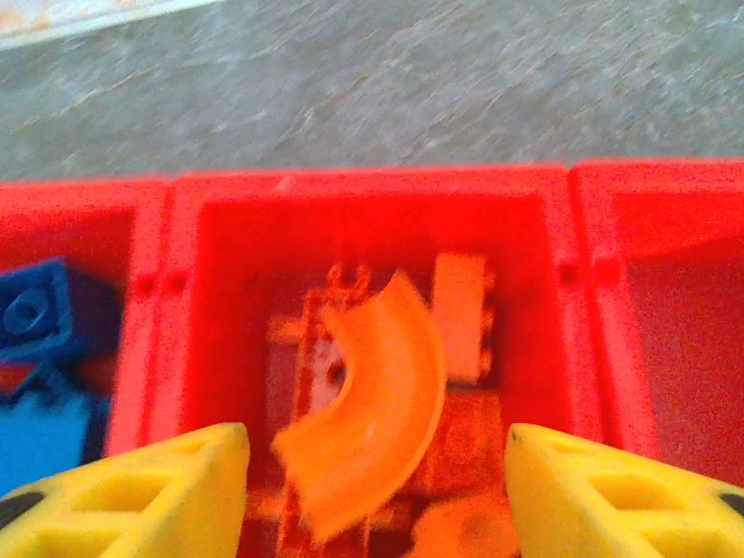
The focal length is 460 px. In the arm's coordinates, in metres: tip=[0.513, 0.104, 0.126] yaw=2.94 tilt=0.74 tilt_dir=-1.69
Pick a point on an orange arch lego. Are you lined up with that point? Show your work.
Orange arch lego: pixel (350, 453)
Going straight down, the gripper lands at: (389, 433)
Offset right in the picture ≈ -0.012 m
Offset up in the picture ≈ -0.006 m
Picture right, in the arm's axes = (cos(yaw), sin(yaw)) = (cos(2.94), sin(2.94)) = (-0.980, 0.200)
Picture up, in the arm's axes = (-sin(yaw), cos(yaw)) = (-0.200, -0.980)
Move = offset right * picture right + offset up * picture up = -0.012 * (-0.980, 0.200) + (-0.006) * (-0.200, -0.980) = (0.013, 0.003) m
New position = tip + move = (0.513, 0.104) + (0.013, 0.003) = (0.526, 0.107) m
Distance to move = sqrt(0.013^2 + 0.003^2) = 0.013 m
Lined up (within 0.02 m)? 0.013 < 0.02, so yes
